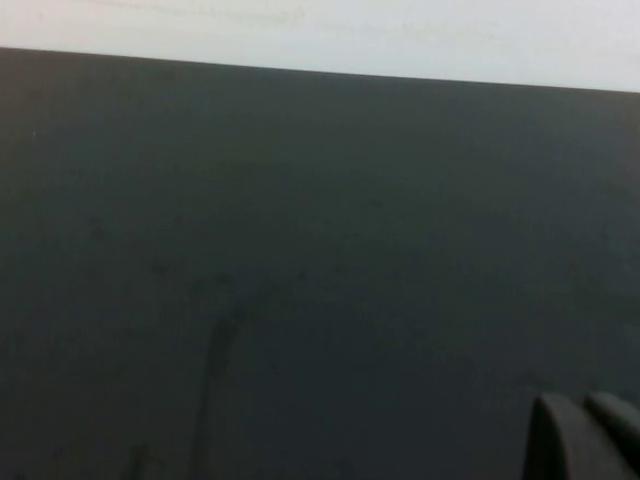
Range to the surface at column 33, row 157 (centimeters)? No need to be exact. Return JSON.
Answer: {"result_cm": 36}
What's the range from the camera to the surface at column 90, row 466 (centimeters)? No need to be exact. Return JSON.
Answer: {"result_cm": 23}
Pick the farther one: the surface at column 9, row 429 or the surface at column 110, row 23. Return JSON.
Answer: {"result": "surface at column 110, row 23"}
